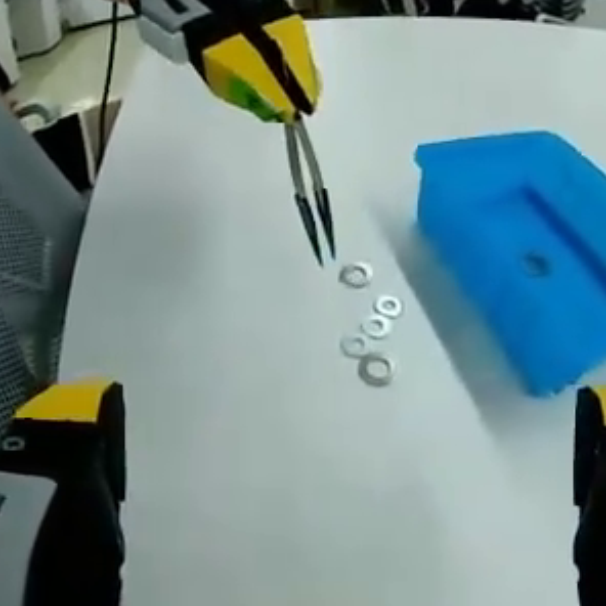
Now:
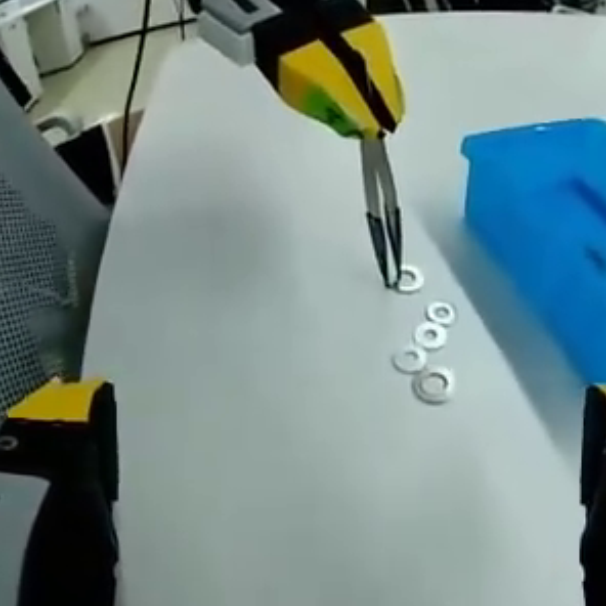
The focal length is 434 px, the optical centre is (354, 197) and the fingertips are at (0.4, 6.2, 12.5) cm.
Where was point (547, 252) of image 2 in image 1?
[493, 256]
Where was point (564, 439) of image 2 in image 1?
[497, 423]
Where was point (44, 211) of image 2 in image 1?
[21, 200]
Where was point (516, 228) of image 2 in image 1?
[465, 232]
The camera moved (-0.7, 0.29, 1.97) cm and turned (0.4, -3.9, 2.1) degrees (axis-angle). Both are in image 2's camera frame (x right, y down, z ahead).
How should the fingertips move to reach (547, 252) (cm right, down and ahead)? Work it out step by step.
Match in image 1: (493, 256)
Lens distortion: too large to triangulate
Depth by eye ~ 18.8 cm
Right of the camera ~ 9.0 cm
Down from the camera ~ 2.6 cm
From the fingertips = (right, down, depth) - fingertips = (9.0, 2.6, 18.8) - (0.4, 6.2, 12.5) = (8.6, -3.6, 6.3) cm
If I closed now, would that point be between the fingertips? no
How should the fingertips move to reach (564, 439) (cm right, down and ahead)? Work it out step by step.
Match in image 1: (497, 423)
Lens distortion: too large to triangulate
Depth by eye ~ 14.7 cm
Right of the camera ~ 8.9 cm
Down from the camera ~ 10.2 cm
From the fingertips = (right, down, depth) - fingertips = (8.9, 10.2, 14.7) - (0.4, 6.2, 12.5) = (8.5, 4.0, 2.2) cm
If I closed now, would that point be between the fingertips? no
